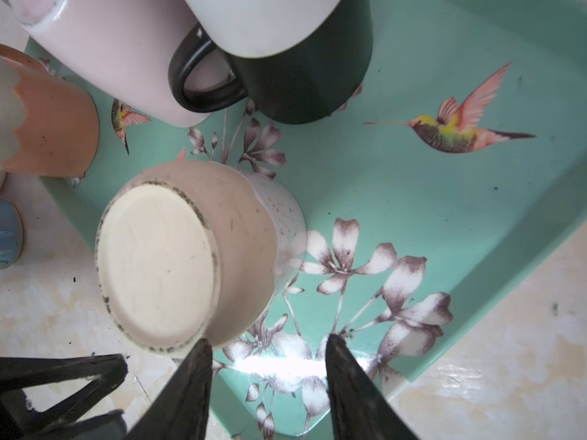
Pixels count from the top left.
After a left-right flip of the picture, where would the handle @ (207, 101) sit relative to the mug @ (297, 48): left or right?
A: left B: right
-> B: right
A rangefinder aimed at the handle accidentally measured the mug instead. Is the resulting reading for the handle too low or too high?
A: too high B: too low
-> B: too low
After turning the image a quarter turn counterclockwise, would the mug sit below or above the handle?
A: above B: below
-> A: above
